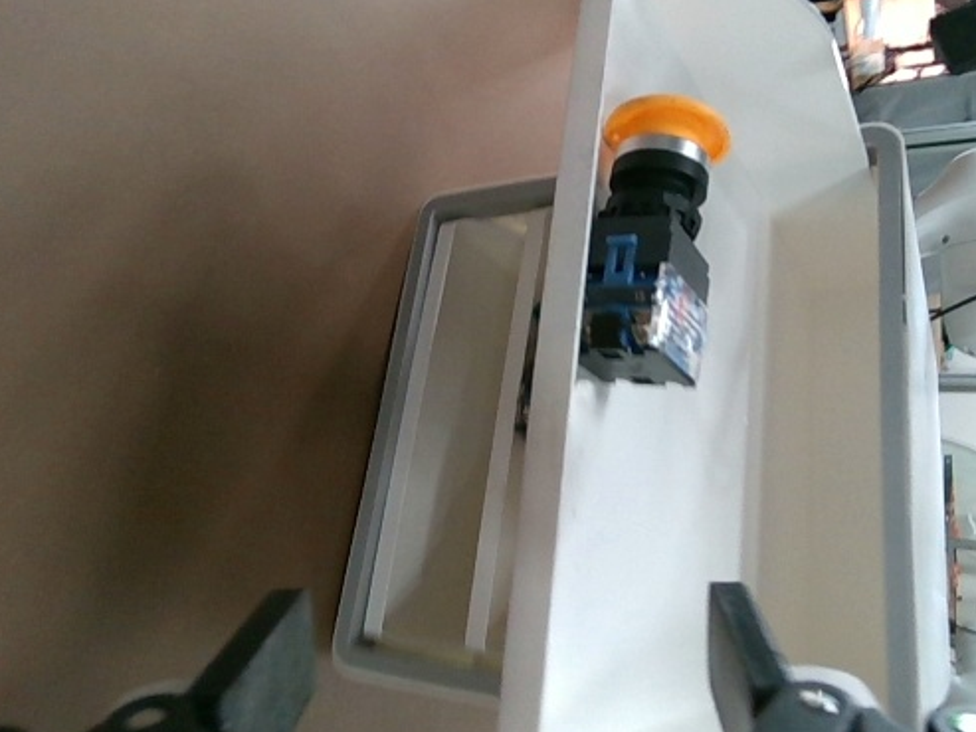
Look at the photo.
Prompt: how far forward must the claw go to be level with the drawer at <794, 351>
(in m) Number only.
Response: 0.208

Prompt: Ignoring left-right and up-down, how far ahead of the fingers along the tool axis is the button at <648, 266> in m? Number only.
Response: 0.048

Prompt: What planar nudge makes the fingers point straight at the drawer at <794, 351> in m? Number only. Use signs: + is left and up.
Response: -0.122, 0.030

